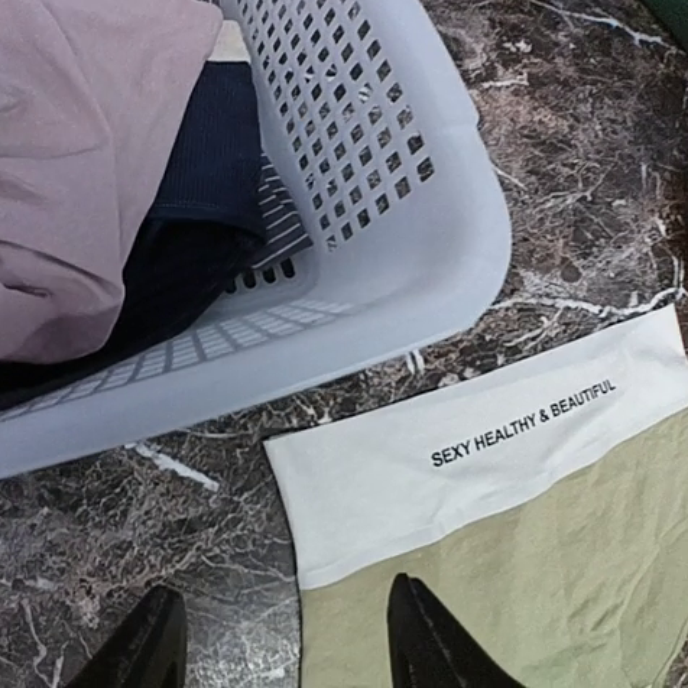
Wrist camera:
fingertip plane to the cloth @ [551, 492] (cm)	12.3
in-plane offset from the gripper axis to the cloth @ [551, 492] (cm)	right: 15.0, down: 8.6
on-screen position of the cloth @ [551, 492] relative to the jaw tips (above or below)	above
